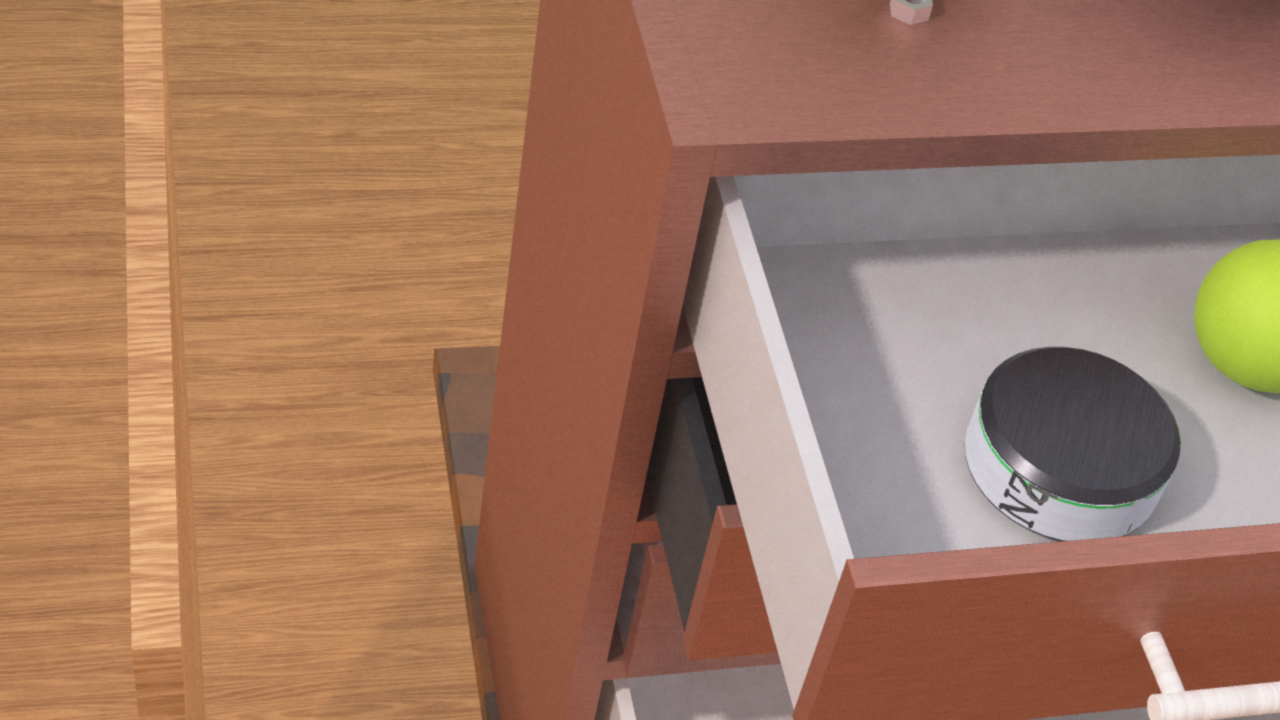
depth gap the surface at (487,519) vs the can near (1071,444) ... 52 centimeters
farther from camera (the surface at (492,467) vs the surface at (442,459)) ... the surface at (442,459)
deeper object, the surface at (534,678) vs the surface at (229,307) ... the surface at (229,307)
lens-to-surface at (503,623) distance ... 130 centimeters
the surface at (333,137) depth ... 302 centimeters
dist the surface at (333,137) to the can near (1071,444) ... 231 centimeters
